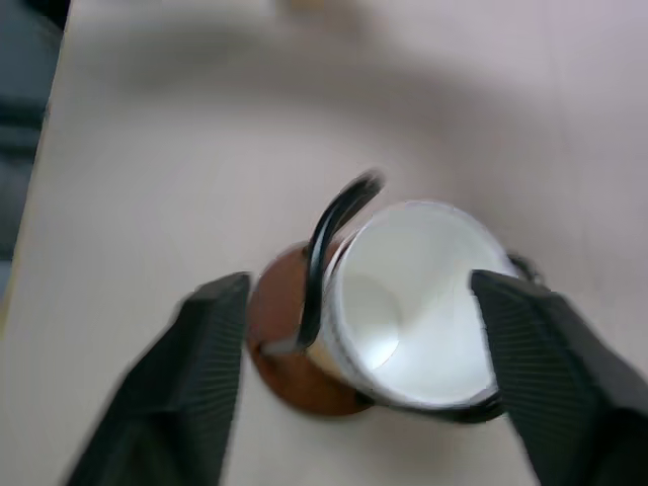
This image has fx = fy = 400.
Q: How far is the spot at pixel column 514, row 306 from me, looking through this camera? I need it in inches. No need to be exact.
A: 3in.
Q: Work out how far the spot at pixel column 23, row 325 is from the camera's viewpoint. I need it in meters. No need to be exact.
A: 0.21m.
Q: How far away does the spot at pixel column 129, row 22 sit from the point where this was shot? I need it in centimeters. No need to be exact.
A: 27cm.
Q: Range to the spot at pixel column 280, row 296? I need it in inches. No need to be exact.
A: 9in.
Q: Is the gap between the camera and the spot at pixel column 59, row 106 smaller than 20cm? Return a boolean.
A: False
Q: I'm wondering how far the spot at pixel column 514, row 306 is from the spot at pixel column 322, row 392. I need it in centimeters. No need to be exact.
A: 17cm.
